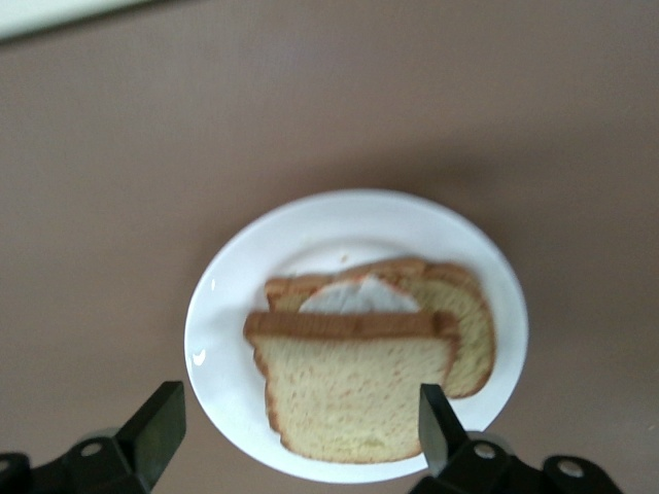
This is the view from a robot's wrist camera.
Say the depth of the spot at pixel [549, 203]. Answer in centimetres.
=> 26.6 centimetres
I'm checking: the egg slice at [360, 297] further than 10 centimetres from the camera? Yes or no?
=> Yes
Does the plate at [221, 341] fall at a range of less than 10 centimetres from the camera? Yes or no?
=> No
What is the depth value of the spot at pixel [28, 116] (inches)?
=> 9.6 inches
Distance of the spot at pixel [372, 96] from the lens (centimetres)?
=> 24.2 centimetres
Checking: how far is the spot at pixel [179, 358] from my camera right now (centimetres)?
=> 30.3 centimetres
